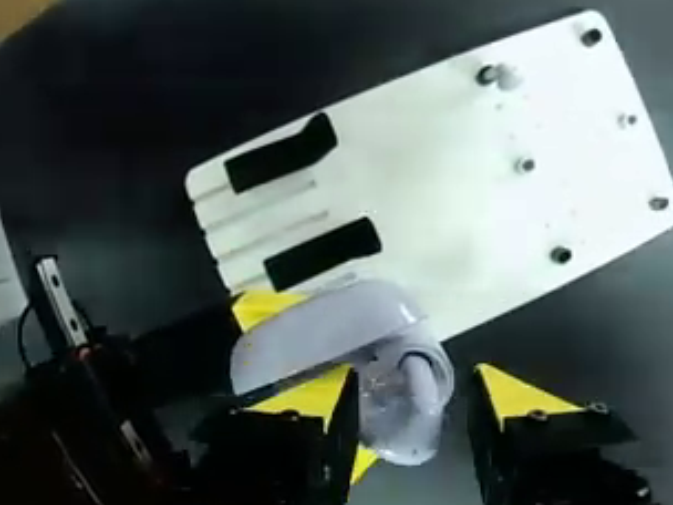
Input: Estimate, in the real 3D scene, the distance from the point at 457,258 to the point at 620,94.
Output: It's about 0.156 m.
Input: Estimate, in the real 3D scene, the distance from the point at 60,52 to the point at 107,313.
Output: It's about 0.202 m.
Input: Estimate, in the real 3D scene, the distance from the point at 543,417 to the point at 583,324.
Output: It's about 0.228 m.
Input: Estimate depth: the point at 60,52.
Output: 0.301 m, roughly.
Input: Compared with the point at 620,94, is the point at 107,313 farther from the camera?
Output: yes
Input: what is distance of the point at 543,417 to the camera
Output: It's roughly 0.085 m from the lens.
